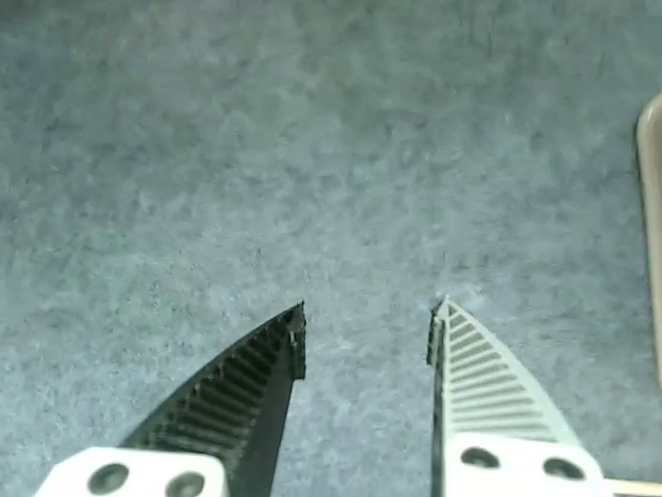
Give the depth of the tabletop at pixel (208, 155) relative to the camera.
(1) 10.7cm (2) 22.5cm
2
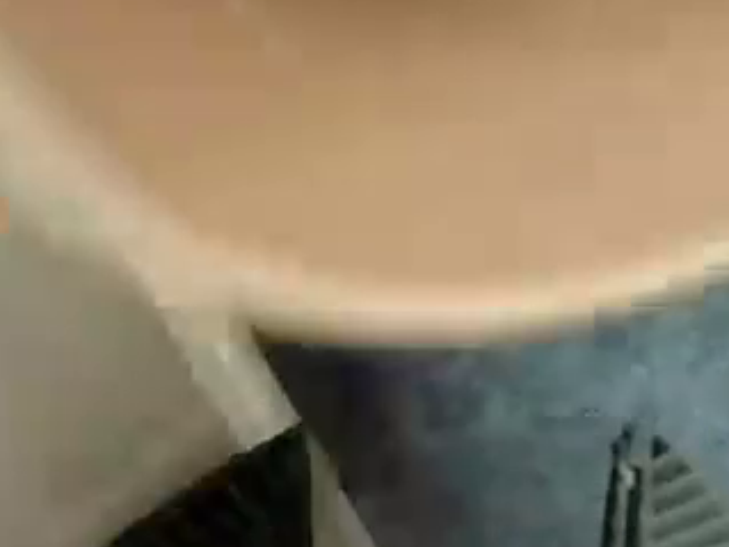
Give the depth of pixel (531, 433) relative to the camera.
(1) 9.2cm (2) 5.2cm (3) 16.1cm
3
